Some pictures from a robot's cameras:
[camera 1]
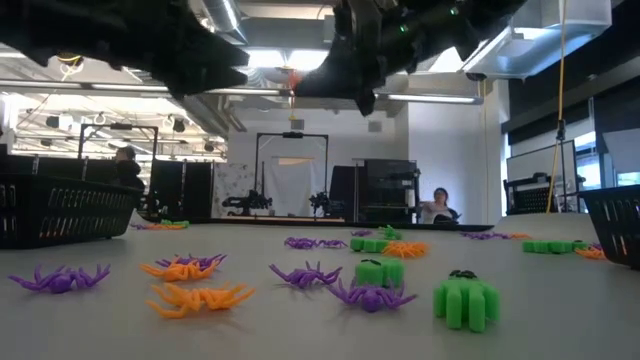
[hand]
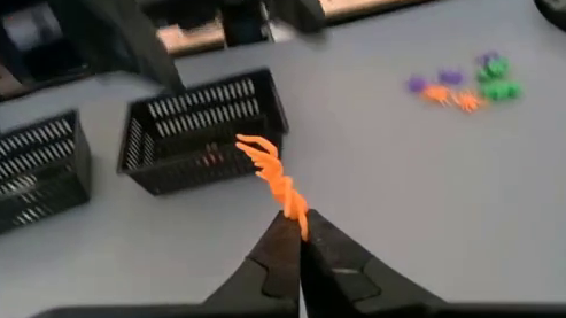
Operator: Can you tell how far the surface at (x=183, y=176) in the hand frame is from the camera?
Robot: 34 cm
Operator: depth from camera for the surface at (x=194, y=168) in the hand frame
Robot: 33 cm
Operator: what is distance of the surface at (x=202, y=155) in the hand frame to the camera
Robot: 32 cm
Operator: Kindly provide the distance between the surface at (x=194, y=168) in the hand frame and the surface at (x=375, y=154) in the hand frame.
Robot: 17 cm
